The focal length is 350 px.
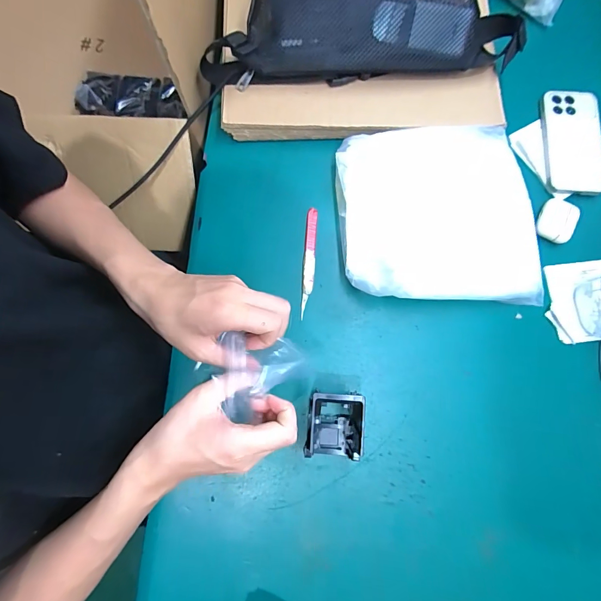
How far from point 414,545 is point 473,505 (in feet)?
0.277

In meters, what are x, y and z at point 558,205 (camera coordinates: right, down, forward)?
(0.348, -0.128, 0.475)

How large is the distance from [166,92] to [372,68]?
29.5 cm

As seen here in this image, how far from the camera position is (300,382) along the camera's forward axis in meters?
0.433

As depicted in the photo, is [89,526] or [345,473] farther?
[345,473]

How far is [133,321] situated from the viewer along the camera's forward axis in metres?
0.373

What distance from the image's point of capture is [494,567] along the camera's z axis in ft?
1.318

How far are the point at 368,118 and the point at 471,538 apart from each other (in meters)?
0.528

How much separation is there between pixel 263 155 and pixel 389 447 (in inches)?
16.37

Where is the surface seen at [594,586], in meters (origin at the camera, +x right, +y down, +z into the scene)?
(0.326, 0.317, 0.392)

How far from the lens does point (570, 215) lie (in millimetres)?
468

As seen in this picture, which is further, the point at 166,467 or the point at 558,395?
the point at 558,395

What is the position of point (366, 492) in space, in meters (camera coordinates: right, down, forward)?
(0.077, 0.227, 0.417)

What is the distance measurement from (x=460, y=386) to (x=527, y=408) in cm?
8.7

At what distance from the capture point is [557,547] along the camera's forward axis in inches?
15.88

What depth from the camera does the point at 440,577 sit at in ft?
1.317

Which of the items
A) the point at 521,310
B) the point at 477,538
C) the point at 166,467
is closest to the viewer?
the point at 166,467

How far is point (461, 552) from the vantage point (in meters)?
0.407

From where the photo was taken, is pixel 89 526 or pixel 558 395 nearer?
pixel 89 526

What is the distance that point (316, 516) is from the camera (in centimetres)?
40.8

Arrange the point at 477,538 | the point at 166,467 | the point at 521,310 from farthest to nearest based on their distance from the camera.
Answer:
the point at 521,310 > the point at 477,538 > the point at 166,467

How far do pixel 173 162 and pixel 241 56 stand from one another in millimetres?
175

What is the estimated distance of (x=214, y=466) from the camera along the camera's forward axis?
0.286 metres
